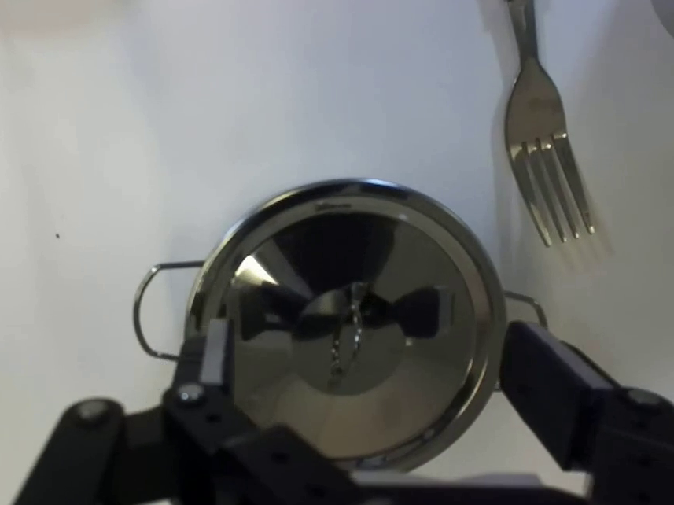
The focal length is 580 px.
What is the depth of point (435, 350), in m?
0.201
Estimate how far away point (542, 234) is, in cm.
23.6
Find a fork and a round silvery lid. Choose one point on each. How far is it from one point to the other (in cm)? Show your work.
Fork: at (538, 146), depth ≈ 22.7 cm
Round silvery lid: at (349, 278), depth ≈ 19.4 cm
Gap across the image ≈ 9.4 cm
Depth gap = 22.7 - 19.4 = 3.3 cm
Total distance = sqrt(gap across the image^2 + depth gap^2) = sqrt(9.4^2 + 3.3^2) = 10.0 cm
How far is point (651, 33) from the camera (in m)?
0.221
